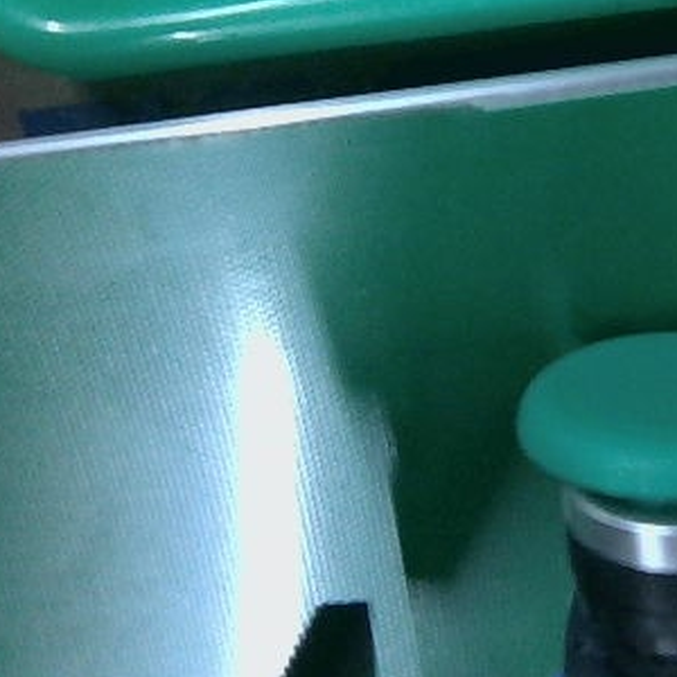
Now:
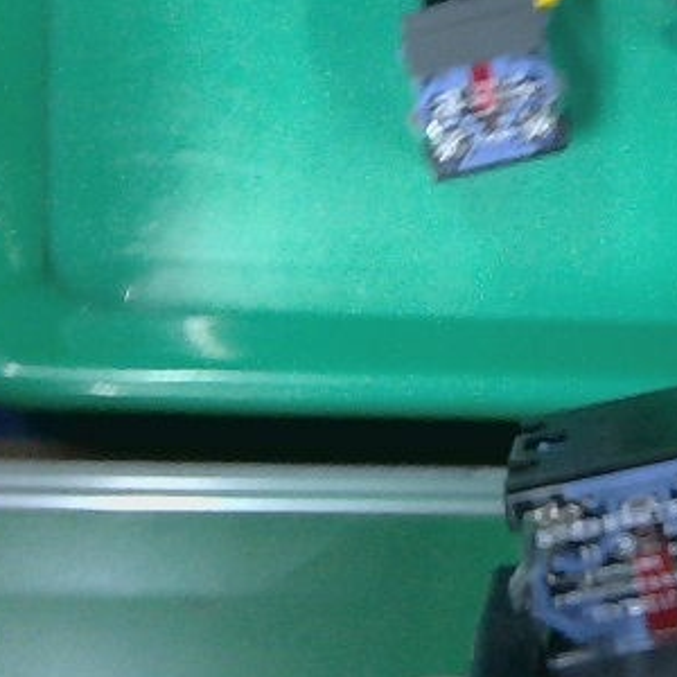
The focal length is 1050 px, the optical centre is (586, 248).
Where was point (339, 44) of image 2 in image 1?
out of view
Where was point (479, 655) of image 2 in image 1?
on the gripper
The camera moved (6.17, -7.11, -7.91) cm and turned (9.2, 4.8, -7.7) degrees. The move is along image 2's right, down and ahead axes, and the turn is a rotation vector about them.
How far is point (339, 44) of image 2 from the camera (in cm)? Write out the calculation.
In image 1: out of view, so can't triangulate
Depth by eye ≈ 28.8 cm
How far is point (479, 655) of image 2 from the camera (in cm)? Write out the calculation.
In image 1: it moves with the camera, so can't triangulate
Depth by eye ≈ 12.9 cm
